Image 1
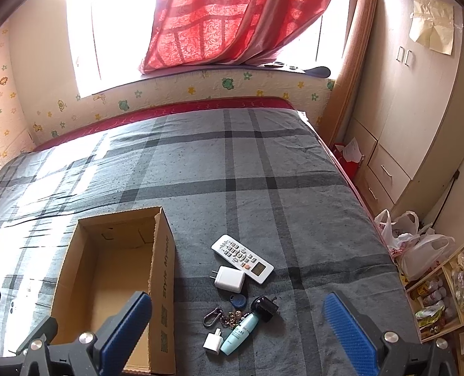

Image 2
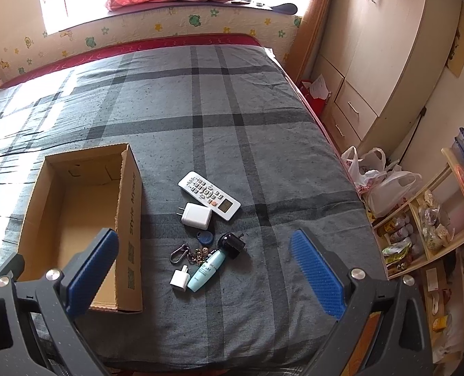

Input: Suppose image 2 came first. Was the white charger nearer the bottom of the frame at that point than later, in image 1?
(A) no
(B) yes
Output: (A)
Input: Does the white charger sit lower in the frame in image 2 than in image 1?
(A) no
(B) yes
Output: (A)
